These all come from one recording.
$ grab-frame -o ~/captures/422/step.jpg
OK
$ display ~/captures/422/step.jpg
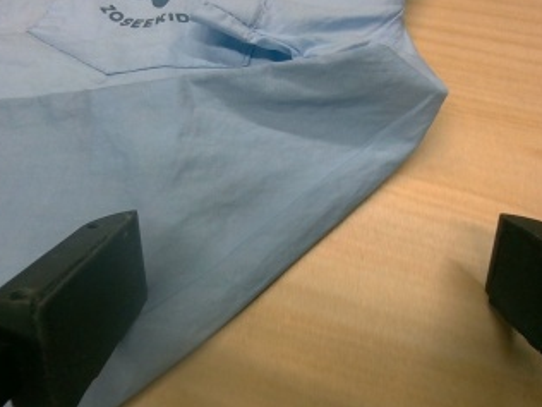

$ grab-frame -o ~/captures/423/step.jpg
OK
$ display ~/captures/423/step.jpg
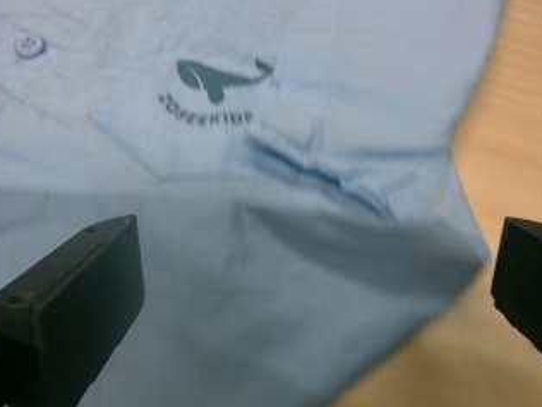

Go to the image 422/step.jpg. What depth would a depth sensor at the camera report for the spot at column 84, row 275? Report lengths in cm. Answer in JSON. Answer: {"estimate_cm": 6.8}
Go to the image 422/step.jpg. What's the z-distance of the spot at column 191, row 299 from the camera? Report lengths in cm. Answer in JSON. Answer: {"estimate_cm": 9.4}
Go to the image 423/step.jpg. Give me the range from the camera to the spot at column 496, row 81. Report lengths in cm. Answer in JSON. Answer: {"estimate_cm": 16.9}
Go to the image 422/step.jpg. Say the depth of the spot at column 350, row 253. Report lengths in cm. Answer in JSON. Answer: {"estimate_cm": 10.6}
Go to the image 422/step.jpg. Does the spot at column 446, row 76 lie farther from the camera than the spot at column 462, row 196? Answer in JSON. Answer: {"estimate": true}
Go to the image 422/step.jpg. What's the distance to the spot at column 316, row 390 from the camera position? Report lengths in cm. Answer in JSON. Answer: {"estimate_cm": 10.2}
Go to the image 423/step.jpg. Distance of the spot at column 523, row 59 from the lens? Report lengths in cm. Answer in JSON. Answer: {"estimate_cm": 17.6}
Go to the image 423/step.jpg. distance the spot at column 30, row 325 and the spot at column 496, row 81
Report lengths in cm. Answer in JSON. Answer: {"estimate_cm": 19.5}
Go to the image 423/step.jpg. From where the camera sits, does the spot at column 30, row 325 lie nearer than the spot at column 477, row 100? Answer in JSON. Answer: {"estimate": true}
